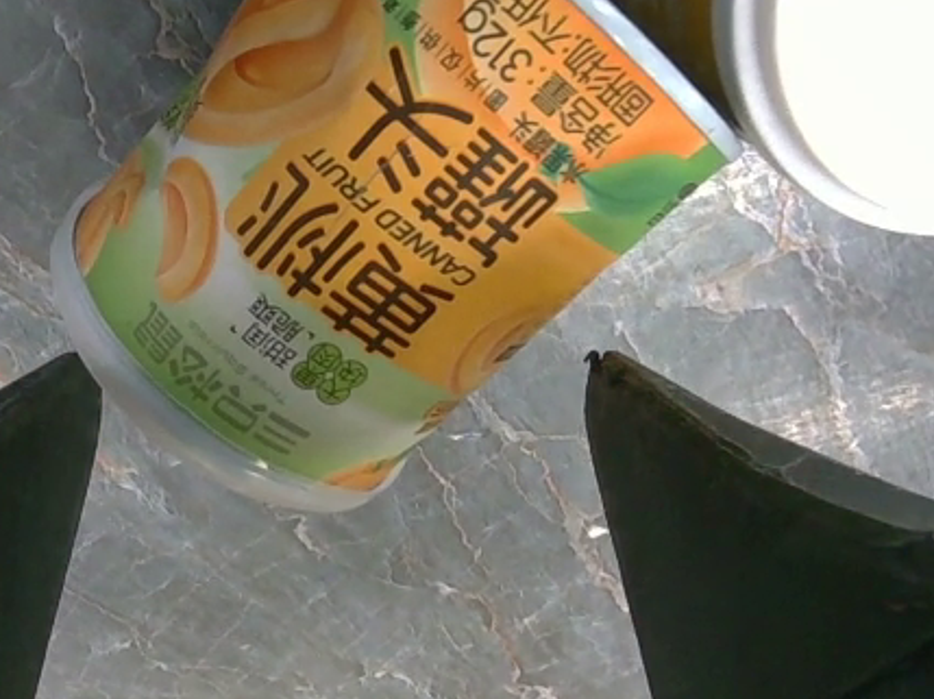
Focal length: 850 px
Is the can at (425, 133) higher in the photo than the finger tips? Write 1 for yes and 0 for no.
1
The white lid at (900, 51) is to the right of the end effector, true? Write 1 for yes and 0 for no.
1
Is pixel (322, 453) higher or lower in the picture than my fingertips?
lower
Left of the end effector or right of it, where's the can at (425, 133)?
right
